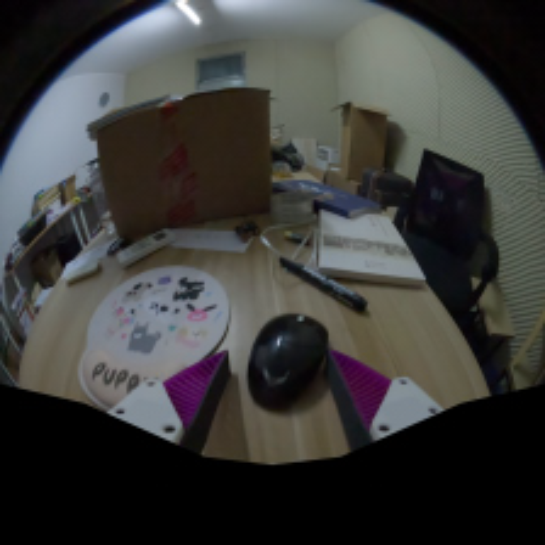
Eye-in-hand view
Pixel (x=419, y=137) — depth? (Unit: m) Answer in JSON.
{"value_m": 1.183}

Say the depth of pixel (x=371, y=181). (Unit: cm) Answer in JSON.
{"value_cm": 148.7}

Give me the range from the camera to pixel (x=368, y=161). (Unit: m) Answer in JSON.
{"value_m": 1.724}

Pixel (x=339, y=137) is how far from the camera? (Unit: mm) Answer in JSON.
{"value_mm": 3101}

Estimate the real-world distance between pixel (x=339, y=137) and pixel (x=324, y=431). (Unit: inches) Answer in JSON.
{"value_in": 159.9}

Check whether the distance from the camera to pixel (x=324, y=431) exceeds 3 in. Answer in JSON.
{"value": true}

